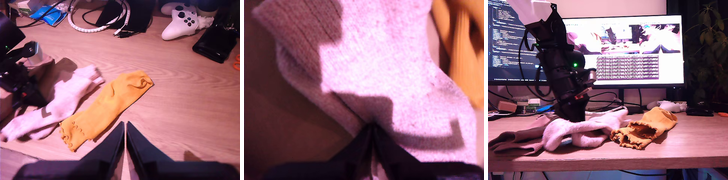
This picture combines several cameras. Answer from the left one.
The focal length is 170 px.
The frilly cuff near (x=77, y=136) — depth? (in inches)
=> 15.3 inches
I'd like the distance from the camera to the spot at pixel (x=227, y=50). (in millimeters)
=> 459 millimeters
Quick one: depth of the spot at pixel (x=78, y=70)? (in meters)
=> 0.498 meters
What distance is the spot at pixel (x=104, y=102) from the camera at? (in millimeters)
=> 420 millimeters
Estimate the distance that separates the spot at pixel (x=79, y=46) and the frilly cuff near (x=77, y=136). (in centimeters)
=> 30.5 centimeters
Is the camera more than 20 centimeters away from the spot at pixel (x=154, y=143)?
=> yes
